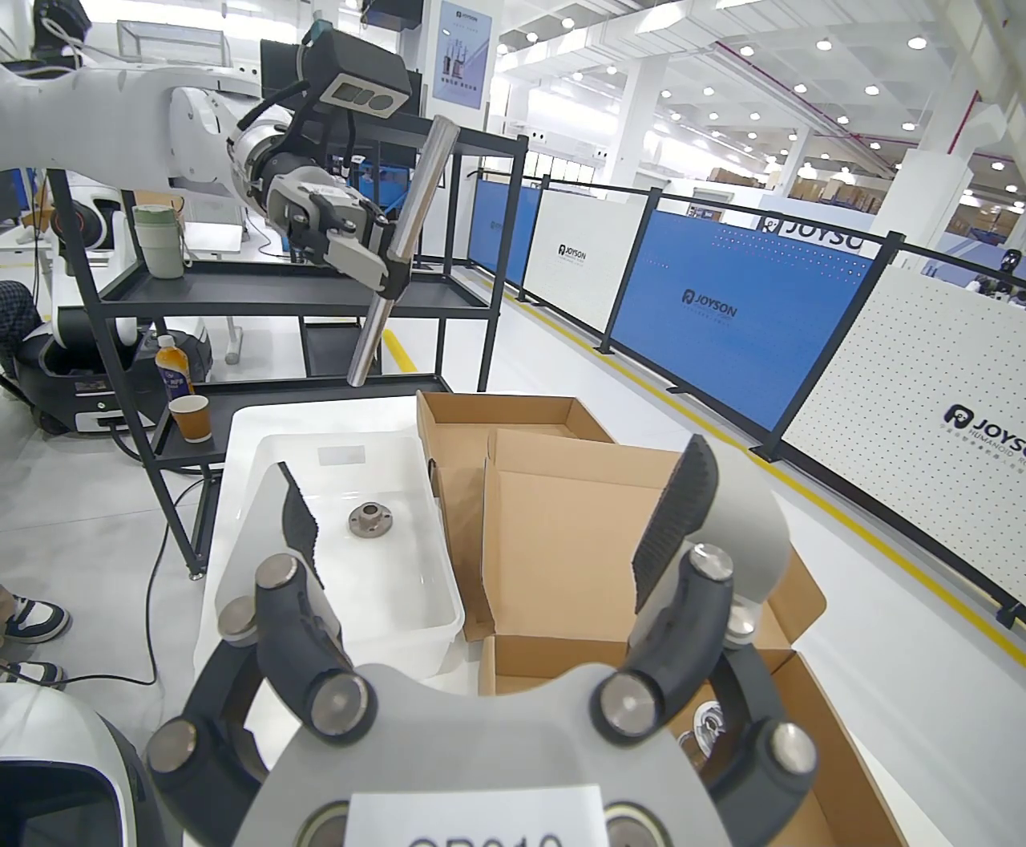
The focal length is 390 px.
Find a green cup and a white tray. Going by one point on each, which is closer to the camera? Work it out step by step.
Green cup: at (158, 239), depth ≈ 81.6 cm
White tray: at (393, 583), depth ≈ 41.9 cm
Compare the depths: 41.9 < 81.6
Closer to the camera: white tray
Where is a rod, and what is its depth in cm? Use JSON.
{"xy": [402, 239], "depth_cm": 26.8}
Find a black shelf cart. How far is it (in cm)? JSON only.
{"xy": [280, 293], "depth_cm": 85.5}
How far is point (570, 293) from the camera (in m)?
3.26
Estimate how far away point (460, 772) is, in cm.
5.0
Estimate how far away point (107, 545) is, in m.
1.09
